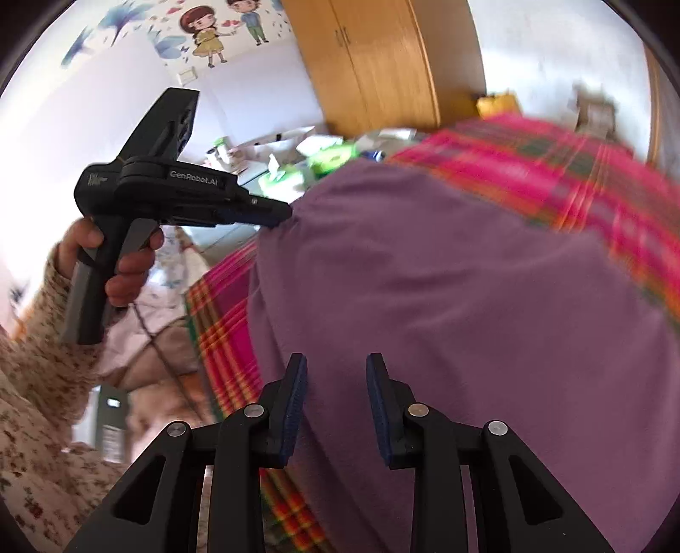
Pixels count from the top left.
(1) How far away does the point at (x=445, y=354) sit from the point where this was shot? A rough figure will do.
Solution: around 12 cm
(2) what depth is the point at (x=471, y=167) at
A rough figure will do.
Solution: around 26 cm
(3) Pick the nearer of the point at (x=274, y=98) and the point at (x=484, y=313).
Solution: the point at (x=484, y=313)
